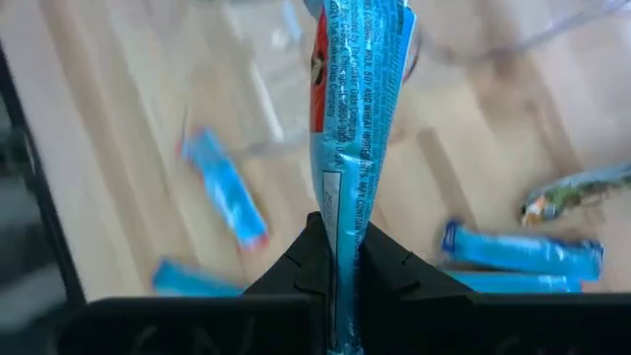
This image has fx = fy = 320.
the spot at pixel x=330, y=120 depth - 7.9 cm
the spot at pixel x=416, y=160 farther than the blue granola bar at x=357, y=89 by - 22.1 cm
the spot at pixel x=38, y=317 camera range - 35.1 cm
